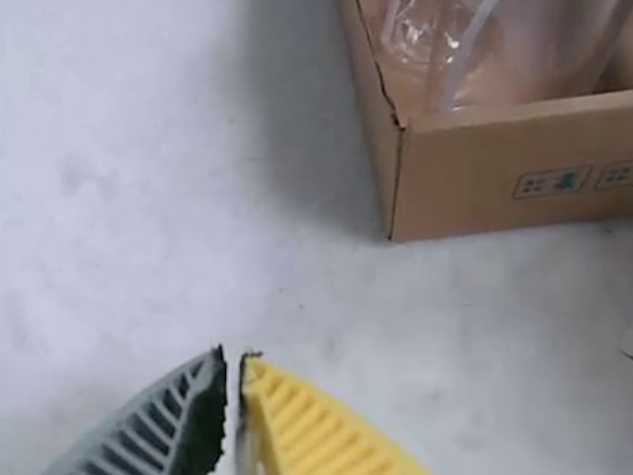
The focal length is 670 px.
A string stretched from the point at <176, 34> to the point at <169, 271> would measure 10 centimetres.
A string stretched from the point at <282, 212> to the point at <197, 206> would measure 3 centimetres.
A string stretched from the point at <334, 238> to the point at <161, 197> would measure 6 centimetres.
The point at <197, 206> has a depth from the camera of 21 centimetres.
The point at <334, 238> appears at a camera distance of 20 centimetres.
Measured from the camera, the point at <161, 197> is 21 centimetres away.
